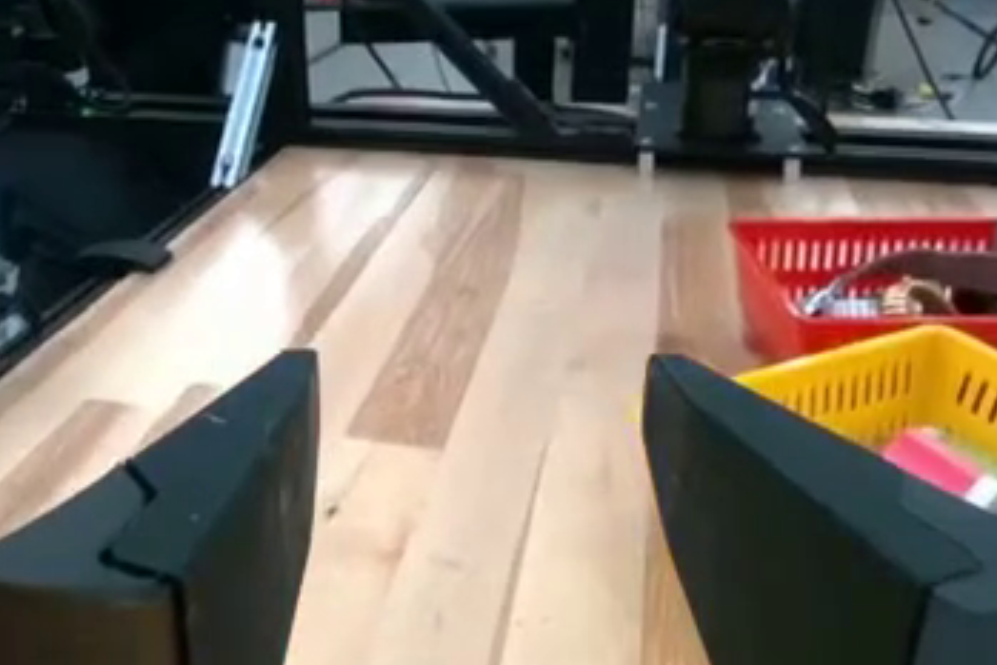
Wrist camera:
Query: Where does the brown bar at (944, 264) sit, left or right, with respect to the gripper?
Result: Right, that's it.
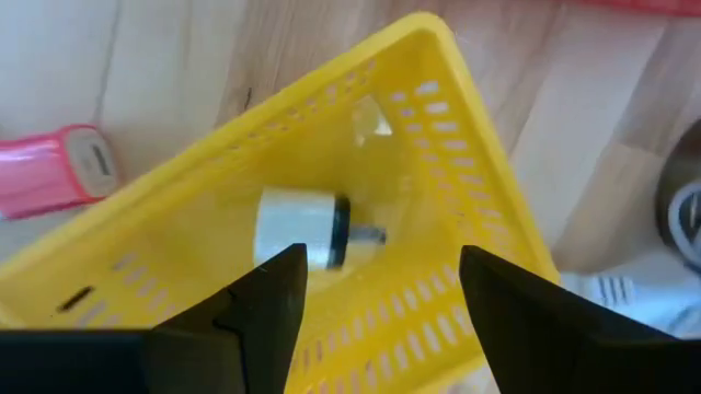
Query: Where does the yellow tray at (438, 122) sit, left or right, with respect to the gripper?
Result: Right, that's it.
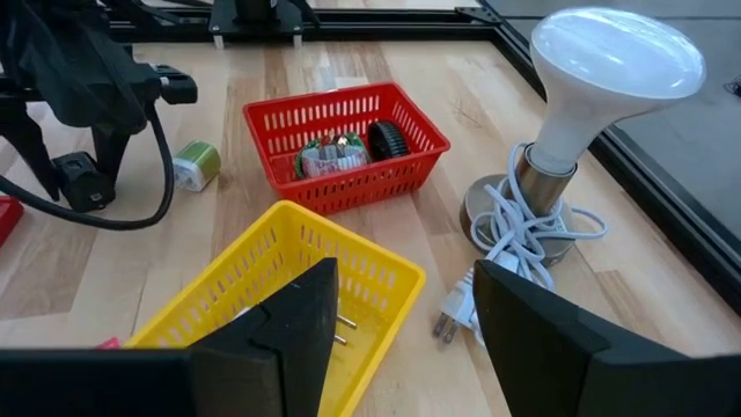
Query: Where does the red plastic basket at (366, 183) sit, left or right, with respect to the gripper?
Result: Left, that's it.
